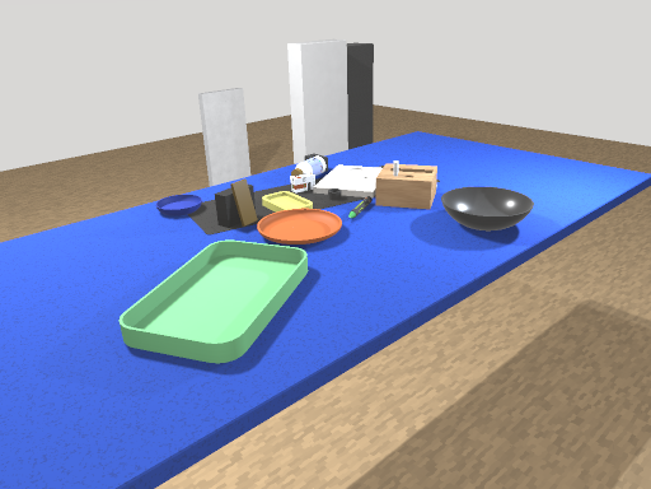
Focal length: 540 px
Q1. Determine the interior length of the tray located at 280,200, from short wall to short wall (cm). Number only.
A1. 11

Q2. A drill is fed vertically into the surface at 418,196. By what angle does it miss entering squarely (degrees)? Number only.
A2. 90

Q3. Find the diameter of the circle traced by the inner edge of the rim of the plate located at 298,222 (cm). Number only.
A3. 16

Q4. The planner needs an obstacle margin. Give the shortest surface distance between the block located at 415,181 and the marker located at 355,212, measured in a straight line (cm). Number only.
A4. 1

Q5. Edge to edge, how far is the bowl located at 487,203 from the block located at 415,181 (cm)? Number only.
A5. 4

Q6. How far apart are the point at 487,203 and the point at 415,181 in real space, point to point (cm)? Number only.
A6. 16

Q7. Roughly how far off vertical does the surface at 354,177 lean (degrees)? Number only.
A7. 89

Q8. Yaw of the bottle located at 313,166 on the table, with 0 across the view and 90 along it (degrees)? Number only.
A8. 57

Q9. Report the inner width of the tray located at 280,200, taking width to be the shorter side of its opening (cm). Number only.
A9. 6

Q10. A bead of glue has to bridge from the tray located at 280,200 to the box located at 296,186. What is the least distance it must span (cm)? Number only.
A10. 4

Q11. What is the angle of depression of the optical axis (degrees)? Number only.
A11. 24

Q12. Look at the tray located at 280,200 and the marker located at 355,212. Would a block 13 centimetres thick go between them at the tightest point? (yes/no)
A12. No.

